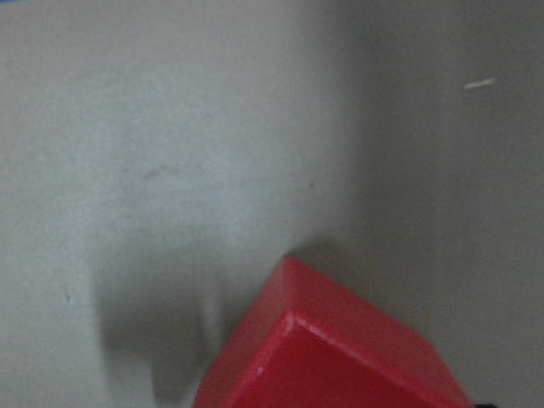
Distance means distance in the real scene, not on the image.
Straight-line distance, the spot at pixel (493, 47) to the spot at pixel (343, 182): 5.2 cm.
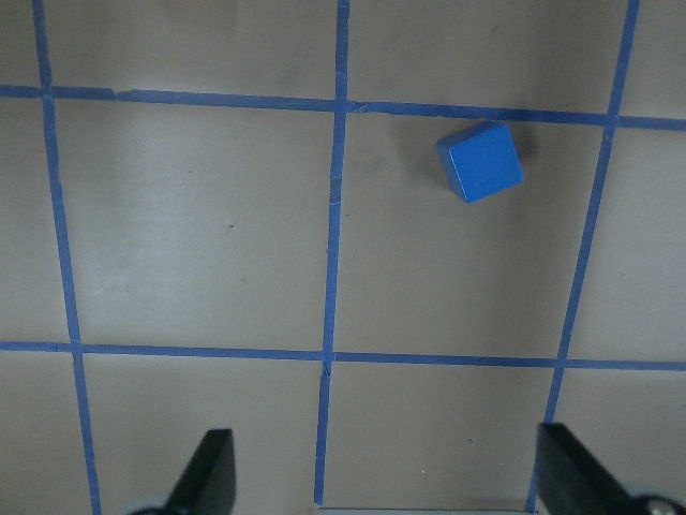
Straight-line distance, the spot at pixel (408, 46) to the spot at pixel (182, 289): 29.5 cm.
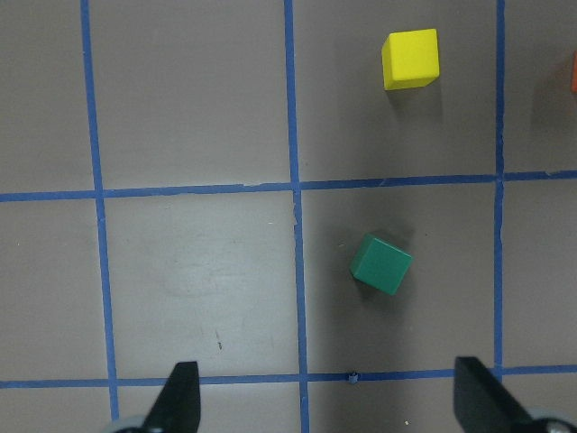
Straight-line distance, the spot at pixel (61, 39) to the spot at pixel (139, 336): 36.9 cm.
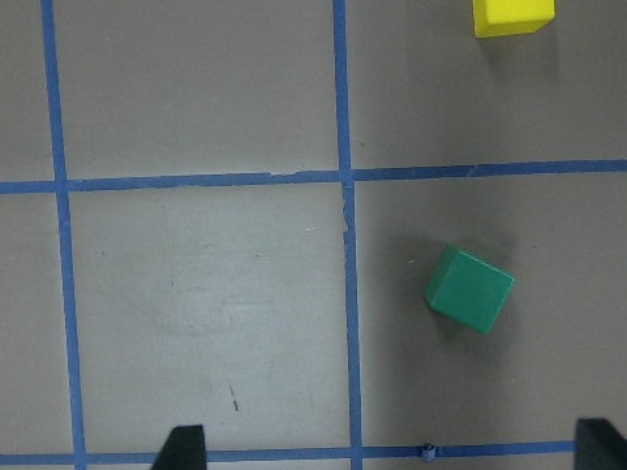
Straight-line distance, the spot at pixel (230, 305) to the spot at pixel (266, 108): 16.8 cm.
